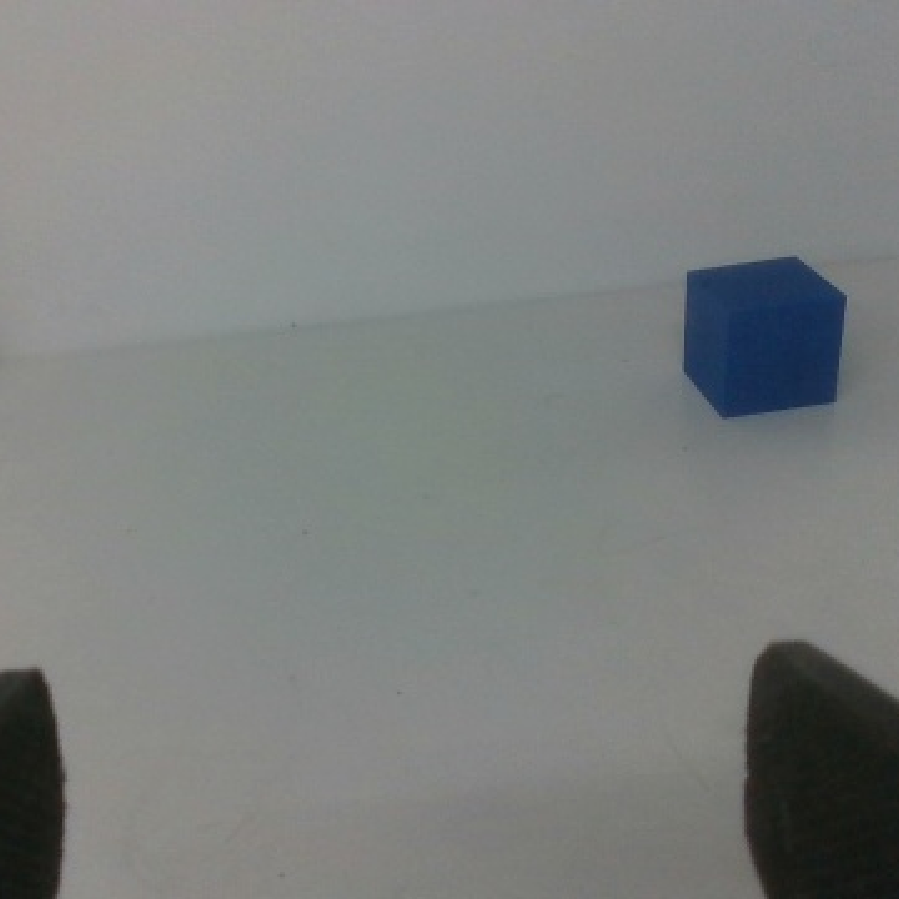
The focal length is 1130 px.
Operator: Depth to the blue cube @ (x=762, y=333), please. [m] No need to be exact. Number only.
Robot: 0.49
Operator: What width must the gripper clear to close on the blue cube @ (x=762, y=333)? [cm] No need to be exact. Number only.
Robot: 7
